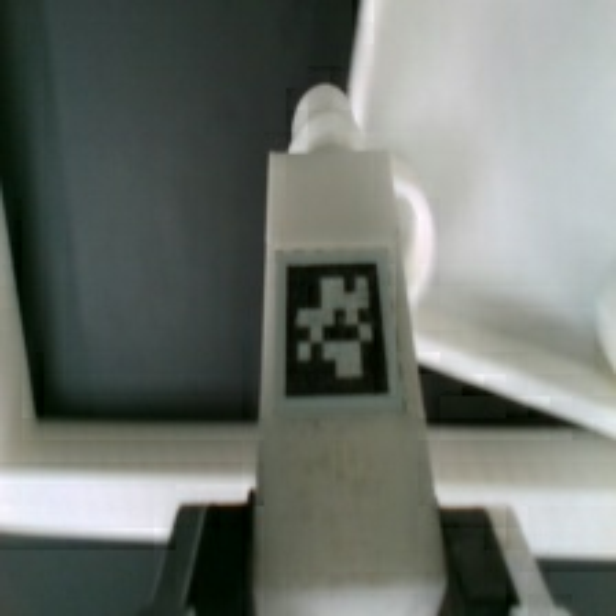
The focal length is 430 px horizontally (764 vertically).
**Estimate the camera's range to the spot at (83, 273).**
Approx. 8.7 inches

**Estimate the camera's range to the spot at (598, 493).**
Approx. 7.5 inches

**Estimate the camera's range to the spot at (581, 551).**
Approx. 7.6 inches

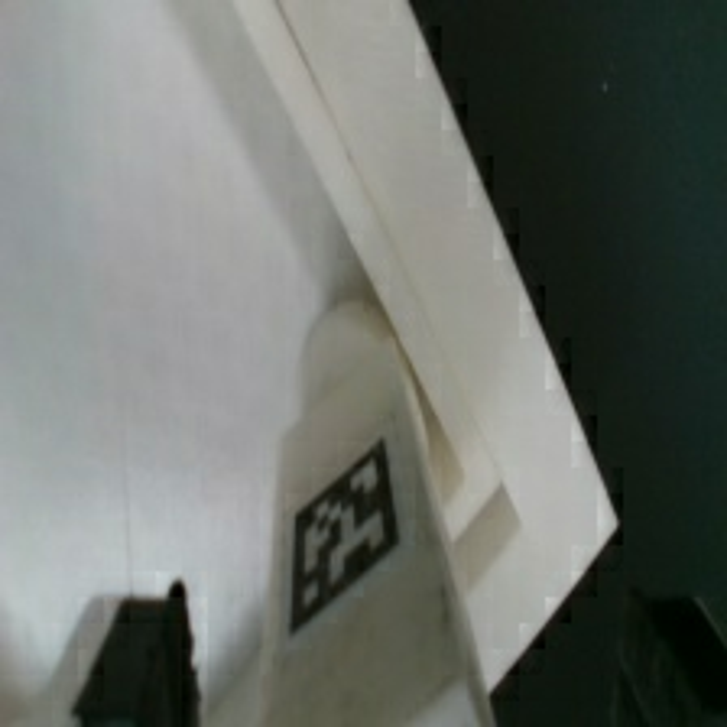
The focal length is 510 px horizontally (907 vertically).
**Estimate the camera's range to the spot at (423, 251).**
Approx. 4.7 inches

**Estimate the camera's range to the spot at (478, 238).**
Approx. 4.7 inches

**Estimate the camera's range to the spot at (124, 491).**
Approx. 6.1 inches

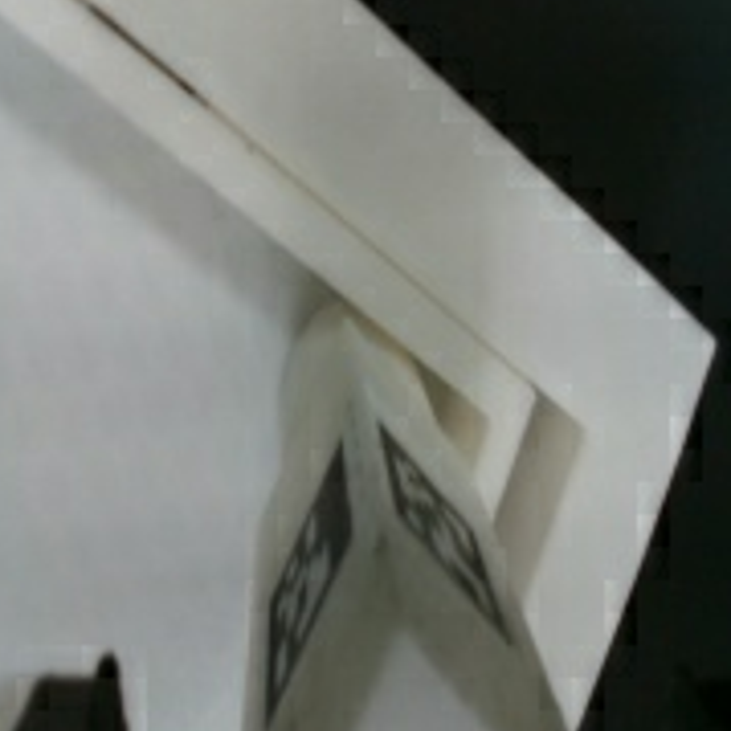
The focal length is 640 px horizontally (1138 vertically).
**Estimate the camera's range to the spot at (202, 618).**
Approx. 6.3 inches

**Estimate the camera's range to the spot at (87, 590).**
Approx. 6.1 inches

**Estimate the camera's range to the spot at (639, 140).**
Approx. 6.0 inches

